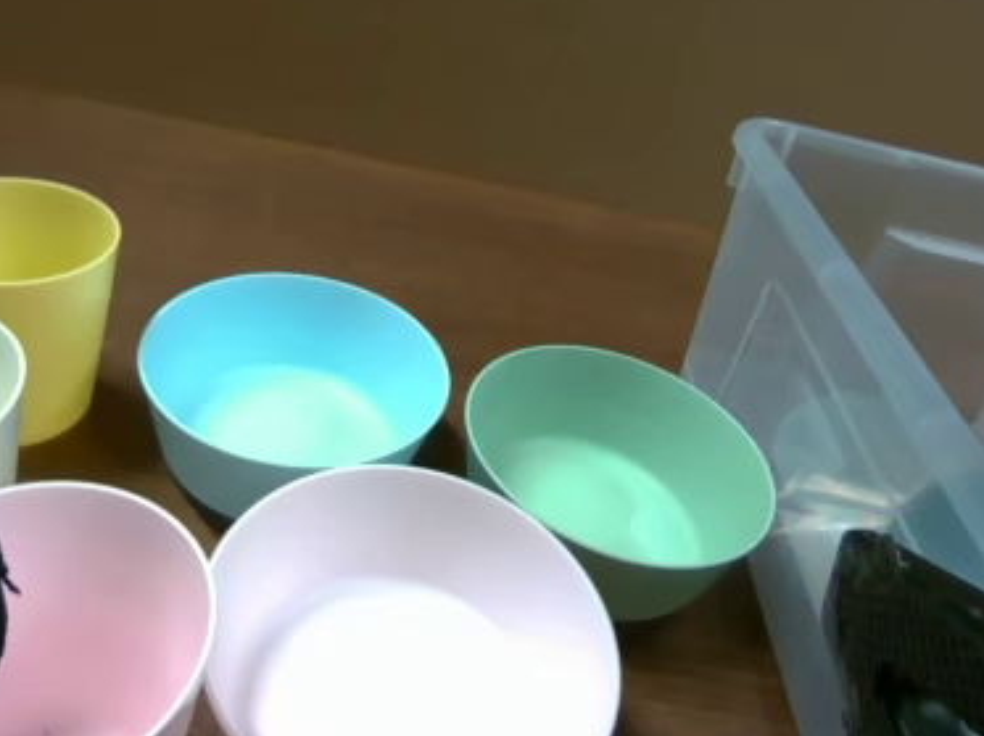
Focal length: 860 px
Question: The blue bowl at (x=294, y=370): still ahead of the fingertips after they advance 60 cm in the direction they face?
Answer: No

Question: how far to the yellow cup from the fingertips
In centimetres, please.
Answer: 29.3 cm

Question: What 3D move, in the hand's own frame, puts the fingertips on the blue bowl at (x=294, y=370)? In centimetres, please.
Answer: Left by 5.8 cm / down by 14.0 cm / forward by 25.7 cm

